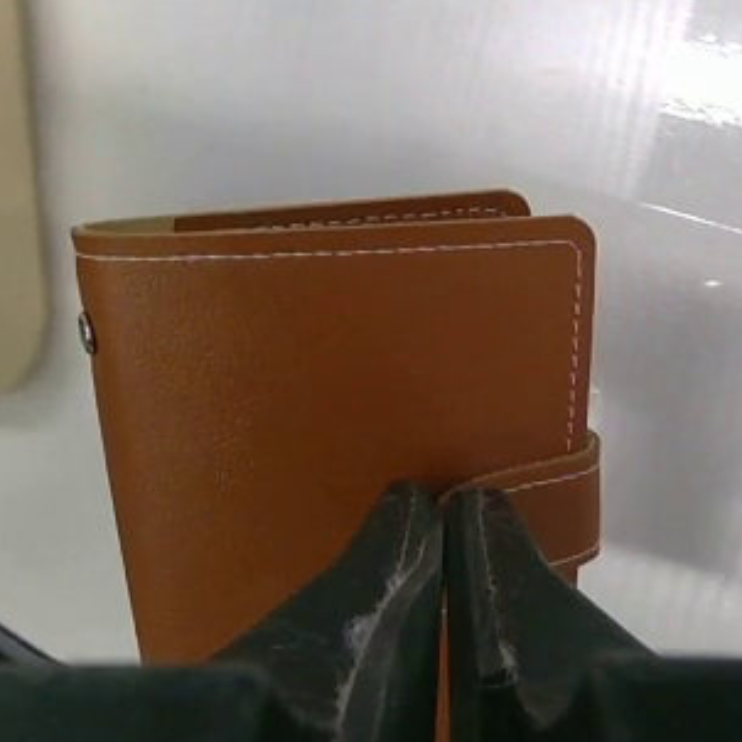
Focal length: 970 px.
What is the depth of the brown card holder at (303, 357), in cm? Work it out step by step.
Actual size: about 7.6 cm
Opposite edges: (105, 445), (585, 401)
Apparent size = sqrt((585 - 105)^2 + (445 - 401)^2) = 482 px
Distance from the camera = focal length * actual size / apparent size = 970 * 7.6 / 482 = 15.3 cm
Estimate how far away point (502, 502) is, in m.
0.131
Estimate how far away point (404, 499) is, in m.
0.131
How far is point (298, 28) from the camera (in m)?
0.277
